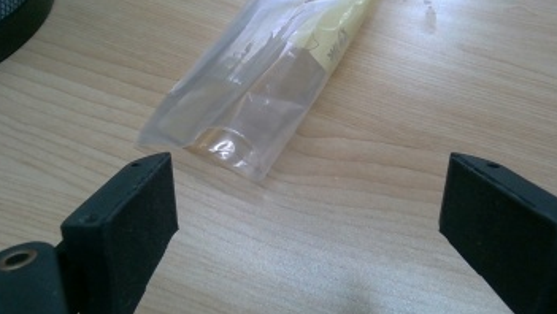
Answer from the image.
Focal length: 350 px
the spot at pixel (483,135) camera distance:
184 mm
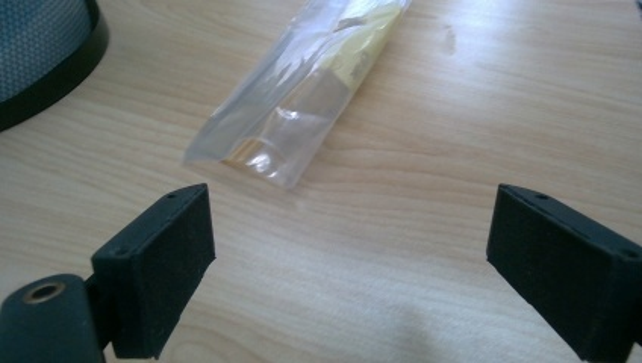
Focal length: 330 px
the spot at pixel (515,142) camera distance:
189 mm
